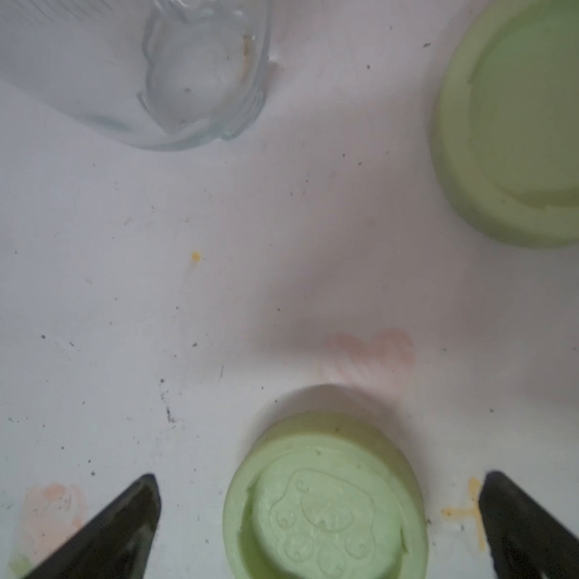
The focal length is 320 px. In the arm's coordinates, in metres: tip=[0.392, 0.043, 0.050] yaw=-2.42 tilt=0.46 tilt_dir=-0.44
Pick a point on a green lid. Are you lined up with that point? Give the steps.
Green lid: pixel (323, 515)
Spot straight below the gripper: (335, 445)
Gap right in the picture ~ -0.006 m
Gap up in the picture ~ -0.032 m
Picture right, in the arm's axes = (cos(yaw), sin(yaw)) = (cos(-2.42), sin(-2.42)) = (-0.751, -0.661)
Picture up, in the arm's axes = (-sin(yaw), cos(yaw)) = (0.661, -0.751)
Move = gap right * picture right + gap up * picture up = -0.006 * (-0.751, -0.661) + (-0.032) * (0.661, -0.751) = (-0.017, 0.028) m
New position = tip + move = (0.392, 0.043) + (-0.017, 0.028) = (0.375, 0.071) m
Length of the move = sqrt((-0.017)**2 + 0.028**2) = 0.033 m
Lined up (within 0.02 m)? 0.033 >= 0.02, so no
